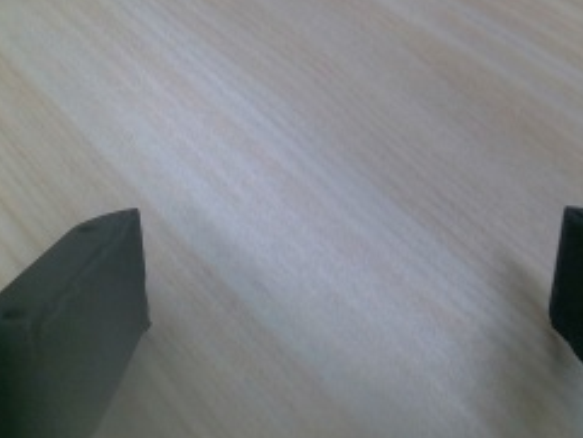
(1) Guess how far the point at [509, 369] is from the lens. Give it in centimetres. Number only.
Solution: 10.3
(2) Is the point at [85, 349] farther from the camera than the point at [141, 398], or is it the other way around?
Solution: point at [141, 398]
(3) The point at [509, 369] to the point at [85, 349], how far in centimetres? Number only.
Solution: 7.8
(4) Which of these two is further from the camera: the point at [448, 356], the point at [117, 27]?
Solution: point at [117, 27]
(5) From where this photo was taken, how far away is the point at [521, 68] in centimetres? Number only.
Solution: 13.1
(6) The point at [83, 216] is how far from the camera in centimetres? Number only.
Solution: 11.9
